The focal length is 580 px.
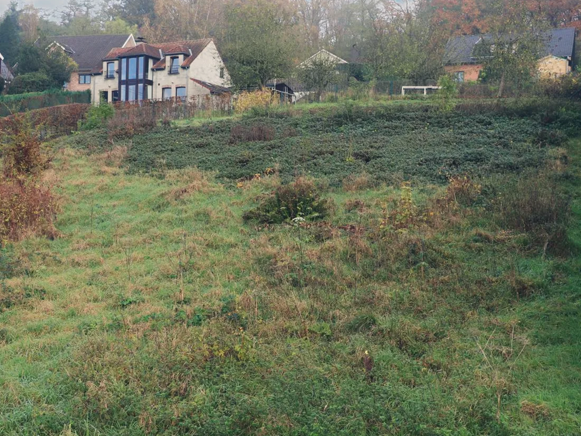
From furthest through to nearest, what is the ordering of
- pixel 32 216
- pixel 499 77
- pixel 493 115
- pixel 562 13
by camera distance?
pixel 562 13, pixel 499 77, pixel 493 115, pixel 32 216

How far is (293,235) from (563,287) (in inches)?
165

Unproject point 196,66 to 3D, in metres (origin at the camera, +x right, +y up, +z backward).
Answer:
(-6.43, 10.35, -39.31)

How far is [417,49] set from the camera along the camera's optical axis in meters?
28.4

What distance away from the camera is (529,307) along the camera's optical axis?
7.24 meters

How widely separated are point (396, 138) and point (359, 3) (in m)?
49.8

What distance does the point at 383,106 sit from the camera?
20823 millimetres

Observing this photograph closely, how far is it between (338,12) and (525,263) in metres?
57.5

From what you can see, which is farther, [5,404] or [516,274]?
[516,274]

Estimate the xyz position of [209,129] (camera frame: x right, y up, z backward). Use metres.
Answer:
(-2.87, 3.11, -20.37)

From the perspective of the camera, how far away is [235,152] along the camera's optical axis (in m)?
17.0

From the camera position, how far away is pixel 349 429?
4.66 m

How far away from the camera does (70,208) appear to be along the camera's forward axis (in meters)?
13.0

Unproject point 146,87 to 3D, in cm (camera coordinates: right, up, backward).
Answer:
(-1030, 934, -4094)

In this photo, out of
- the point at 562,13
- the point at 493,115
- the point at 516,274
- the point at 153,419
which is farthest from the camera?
the point at 562,13

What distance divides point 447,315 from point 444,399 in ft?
6.73

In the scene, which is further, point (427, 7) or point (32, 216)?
point (427, 7)

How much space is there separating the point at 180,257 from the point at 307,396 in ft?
15.8

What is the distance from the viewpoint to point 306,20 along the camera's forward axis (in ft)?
188

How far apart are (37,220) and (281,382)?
311 inches

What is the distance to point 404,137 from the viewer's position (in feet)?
55.8

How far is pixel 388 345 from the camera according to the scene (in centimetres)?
626

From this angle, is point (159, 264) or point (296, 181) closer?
point (159, 264)
